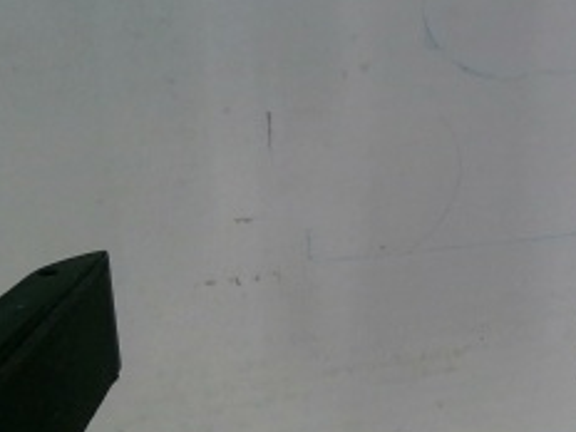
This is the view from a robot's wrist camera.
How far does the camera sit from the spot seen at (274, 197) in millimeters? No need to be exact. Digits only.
229
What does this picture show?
It shows a pale, marked surface with faint blue lines and a dark angular piece at the lower left.
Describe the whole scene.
A plain, pale grey-white surface fills most of the view, with small dark marks and faint blue lines, some straight and some curved. A dark, angular piece, probably part of the gripper, sticks in at the lower left. No loose objects are clearly visible on the surface.
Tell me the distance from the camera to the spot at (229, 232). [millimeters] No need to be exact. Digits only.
232
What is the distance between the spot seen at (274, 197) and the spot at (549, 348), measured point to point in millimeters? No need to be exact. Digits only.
155
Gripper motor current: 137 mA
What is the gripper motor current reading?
137 mA
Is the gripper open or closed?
Can't tell from this view
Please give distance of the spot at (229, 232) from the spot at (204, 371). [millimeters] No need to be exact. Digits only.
68
